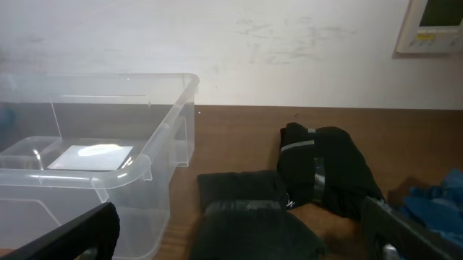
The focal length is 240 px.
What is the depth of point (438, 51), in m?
0.51
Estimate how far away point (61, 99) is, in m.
0.44
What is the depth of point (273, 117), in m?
0.56
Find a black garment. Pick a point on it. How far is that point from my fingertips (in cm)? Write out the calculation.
Where the fingertips would meet: at (228, 215), depth ≈ 9.5 cm
Black garment: at (349, 185), depth ≈ 29.2 cm
Forward = object depth - fingertip depth = 29.2 - 9.5 = 19.7 cm
Right of the fingertips ≈ 15.1 cm
Down from the fingertips ≈ 3.5 cm
Total distance = sqrt(forward^2 + right^2 + down^2) = sqrt(19.7^2 + 15.1^2 + 3.5^2) = 25.1 cm
